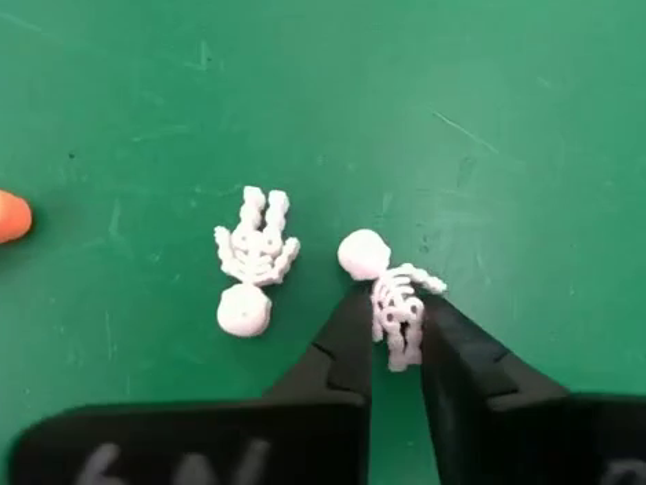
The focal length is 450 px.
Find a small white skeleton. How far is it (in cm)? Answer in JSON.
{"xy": [256, 256], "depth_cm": 10.8}
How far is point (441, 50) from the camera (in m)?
0.121
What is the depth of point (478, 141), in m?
0.117
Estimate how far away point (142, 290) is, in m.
0.109
